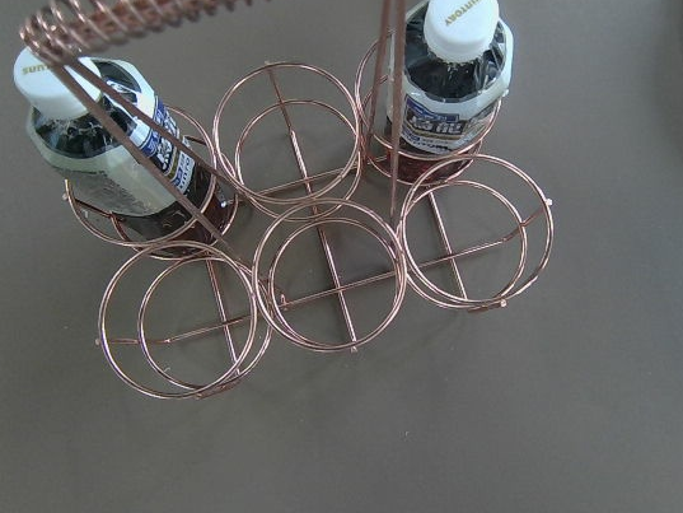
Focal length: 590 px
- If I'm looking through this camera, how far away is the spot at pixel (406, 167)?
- 39.3 cm
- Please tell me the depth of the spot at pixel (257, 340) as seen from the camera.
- 44.4 cm
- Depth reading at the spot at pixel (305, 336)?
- 44.2 cm
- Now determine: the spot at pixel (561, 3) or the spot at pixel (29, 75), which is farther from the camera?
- the spot at pixel (561, 3)
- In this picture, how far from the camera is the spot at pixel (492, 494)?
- 42.0 cm
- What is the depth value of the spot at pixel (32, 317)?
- 45.3 cm
